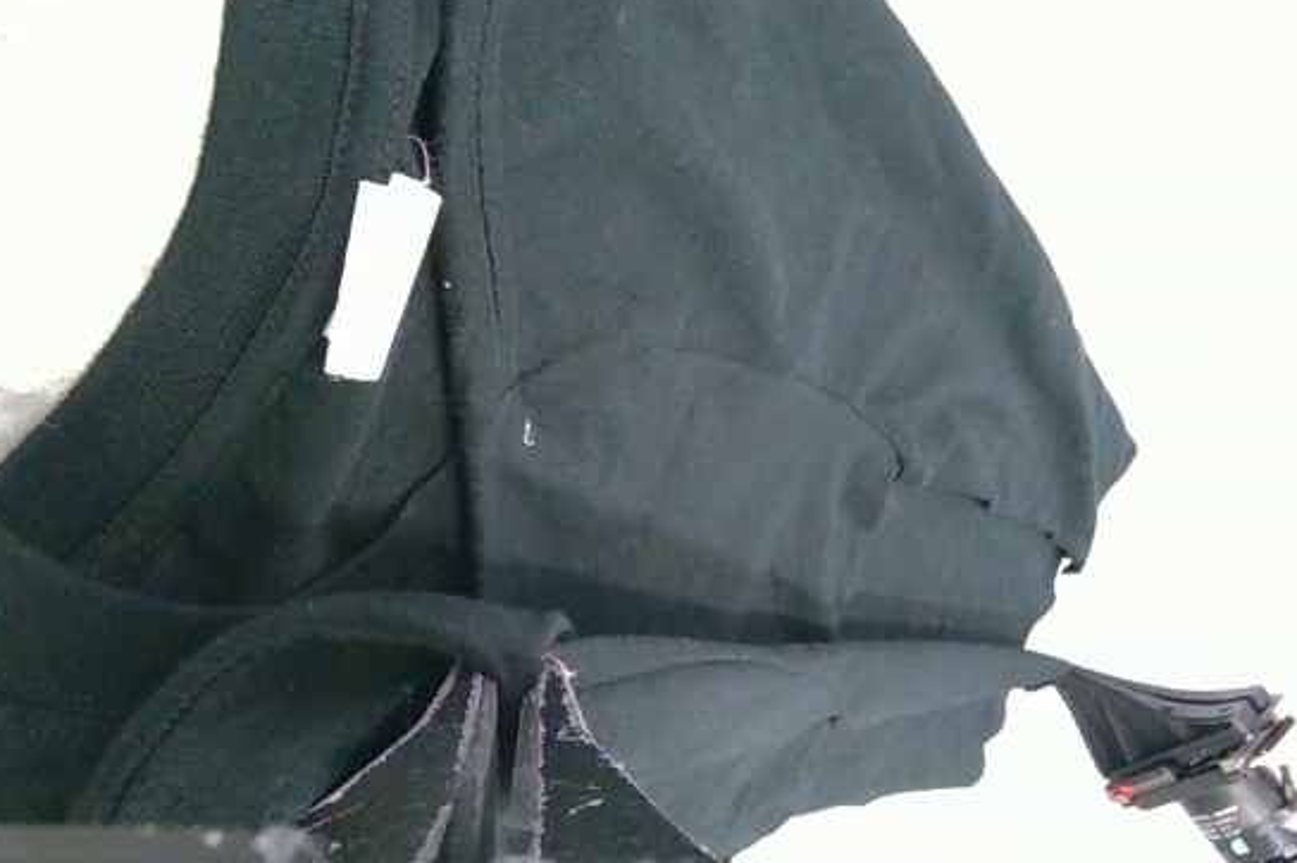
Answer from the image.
length estimate for the white label at x=394, y=213 (mm): 35
